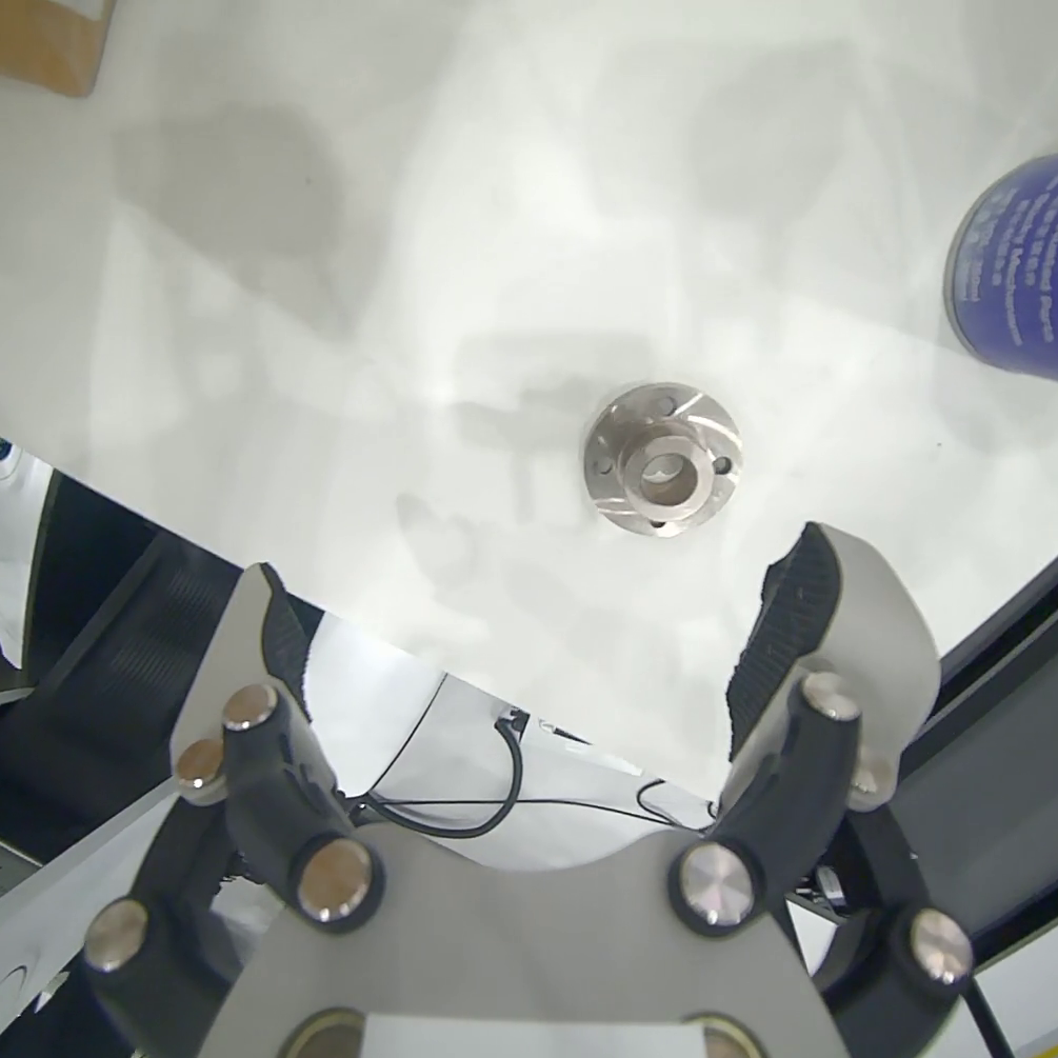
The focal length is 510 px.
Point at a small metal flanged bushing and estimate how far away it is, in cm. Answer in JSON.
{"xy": [664, 450], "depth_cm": 17.5}
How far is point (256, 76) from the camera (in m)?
0.145
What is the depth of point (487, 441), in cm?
19.0
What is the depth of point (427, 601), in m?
0.225
